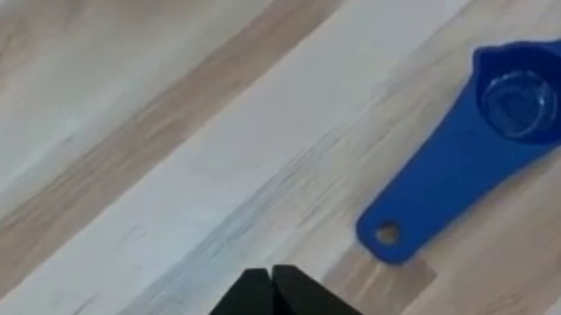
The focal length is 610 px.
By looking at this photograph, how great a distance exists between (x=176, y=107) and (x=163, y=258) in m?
0.079

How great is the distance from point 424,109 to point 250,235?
0.360 feet

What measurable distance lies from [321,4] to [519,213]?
14.7cm

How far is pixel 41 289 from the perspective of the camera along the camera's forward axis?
0.279 meters

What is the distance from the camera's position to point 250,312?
0.275ft

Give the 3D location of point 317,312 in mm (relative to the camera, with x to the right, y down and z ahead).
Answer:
(5, 22, 85)

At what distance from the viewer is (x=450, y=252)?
29.5 centimetres

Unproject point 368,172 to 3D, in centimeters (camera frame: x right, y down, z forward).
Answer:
(4.2, 0.8, 30.6)

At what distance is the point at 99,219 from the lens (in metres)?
0.292

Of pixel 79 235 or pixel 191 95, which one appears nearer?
pixel 79 235

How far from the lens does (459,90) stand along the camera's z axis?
32.2cm

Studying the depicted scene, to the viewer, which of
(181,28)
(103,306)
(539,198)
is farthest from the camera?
(181,28)

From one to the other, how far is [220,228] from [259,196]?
25 mm

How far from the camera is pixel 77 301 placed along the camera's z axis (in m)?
0.278

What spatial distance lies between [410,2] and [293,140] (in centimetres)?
10.1

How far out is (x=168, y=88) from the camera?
1.035 ft

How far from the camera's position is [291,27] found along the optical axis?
33.0 cm

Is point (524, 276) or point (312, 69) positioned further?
point (312, 69)

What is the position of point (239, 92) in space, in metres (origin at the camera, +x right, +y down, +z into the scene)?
(-0.022, -0.034, 0.316)

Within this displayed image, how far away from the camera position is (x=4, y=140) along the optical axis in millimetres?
302

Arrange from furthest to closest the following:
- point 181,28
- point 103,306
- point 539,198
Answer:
point 181,28 > point 539,198 > point 103,306

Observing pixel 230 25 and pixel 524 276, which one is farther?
pixel 230 25

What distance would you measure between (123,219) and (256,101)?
91 millimetres
